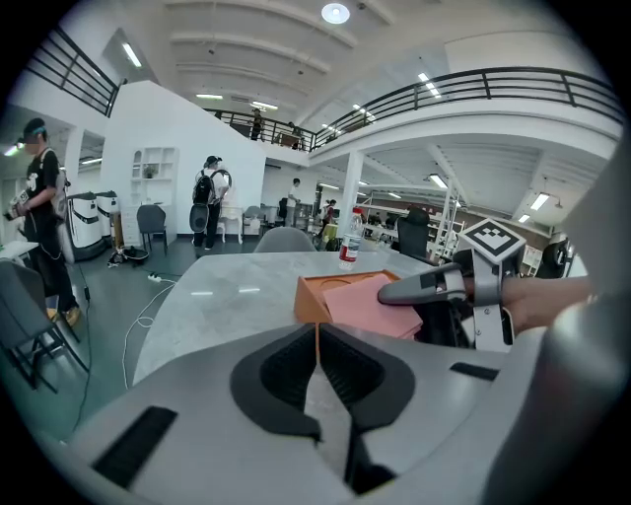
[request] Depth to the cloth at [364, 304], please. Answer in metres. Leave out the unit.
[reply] 0.19
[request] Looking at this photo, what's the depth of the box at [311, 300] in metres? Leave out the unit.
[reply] 0.24
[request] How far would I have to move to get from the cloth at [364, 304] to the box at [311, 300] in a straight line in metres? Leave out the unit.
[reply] 0.09
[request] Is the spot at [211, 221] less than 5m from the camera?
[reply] yes
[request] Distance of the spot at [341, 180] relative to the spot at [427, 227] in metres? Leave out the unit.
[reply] 4.38
